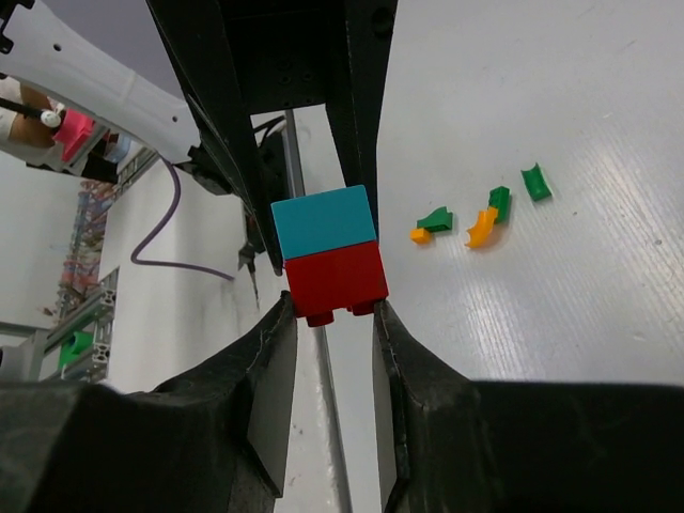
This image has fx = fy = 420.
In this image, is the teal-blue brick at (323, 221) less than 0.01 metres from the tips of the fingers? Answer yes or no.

no

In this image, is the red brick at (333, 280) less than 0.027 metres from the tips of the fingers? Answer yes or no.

yes

